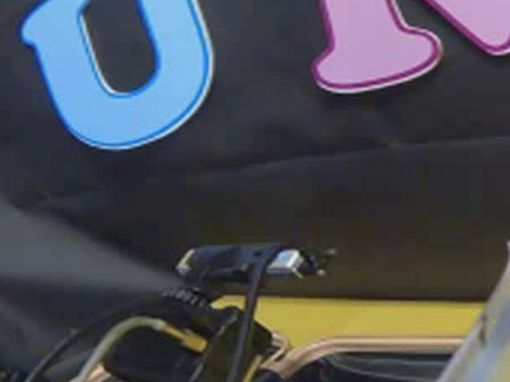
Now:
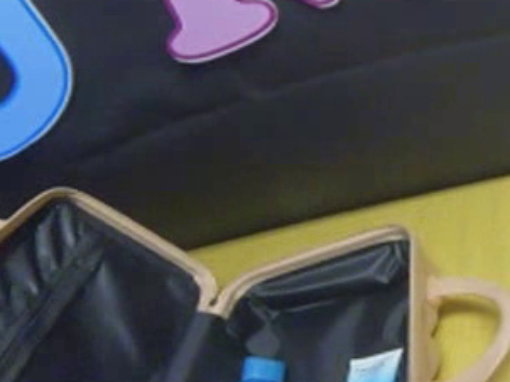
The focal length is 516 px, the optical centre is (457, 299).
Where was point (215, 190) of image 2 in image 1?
[324, 243]
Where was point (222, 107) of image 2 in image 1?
[355, 150]
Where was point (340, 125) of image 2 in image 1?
[484, 201]
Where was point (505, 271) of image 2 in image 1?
out of view
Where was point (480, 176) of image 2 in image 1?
out of view
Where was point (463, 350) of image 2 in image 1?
out of view
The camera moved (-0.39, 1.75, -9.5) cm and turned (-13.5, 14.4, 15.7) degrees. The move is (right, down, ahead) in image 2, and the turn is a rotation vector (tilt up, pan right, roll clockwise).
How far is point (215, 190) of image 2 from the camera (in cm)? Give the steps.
Match in image 1: (324, 243)
Lens distortion: too large to triangulate
Estimated depth: about 58.4 cm
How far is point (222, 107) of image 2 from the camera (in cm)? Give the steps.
Match in image 1: (355, 150)
Lens distortion: too large to triangulate
Estimated depth: about 47.3 cm
